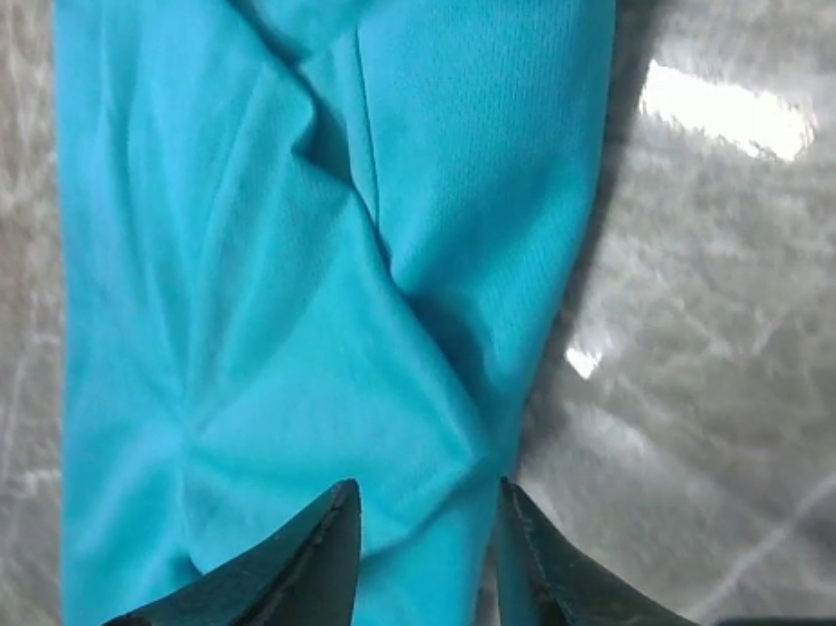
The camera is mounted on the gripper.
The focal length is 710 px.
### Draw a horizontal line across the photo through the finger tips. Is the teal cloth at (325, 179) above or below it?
The teal cloth at (325, 179) appears above the finger tips in the photo.

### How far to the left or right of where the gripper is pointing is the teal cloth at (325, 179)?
It's 3 centimeters left.

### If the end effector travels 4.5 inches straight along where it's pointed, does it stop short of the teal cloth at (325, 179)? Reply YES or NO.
NO

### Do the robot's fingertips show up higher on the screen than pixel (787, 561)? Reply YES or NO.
YES.

